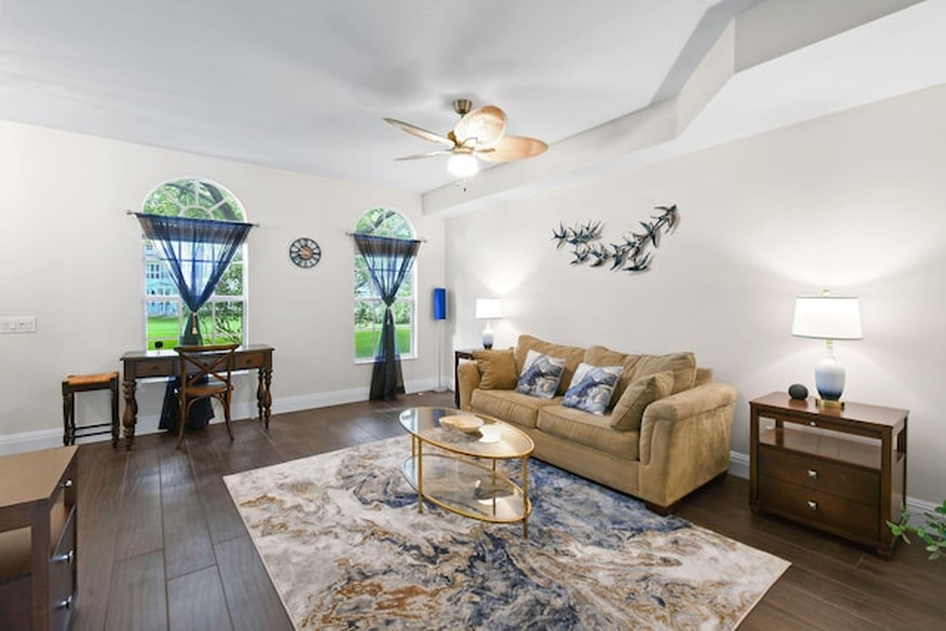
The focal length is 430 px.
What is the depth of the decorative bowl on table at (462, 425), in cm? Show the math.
Edges: (441, 417), (481, 429)
Physical size ~ 28.1 cm
Size in pixels = sqrt((481 - 441)**2 + (429 - 417)**2) = 42 px
Depth = focal length * physical size / size in pixels = 430 * 28.1 / 42 = 287.7 cm
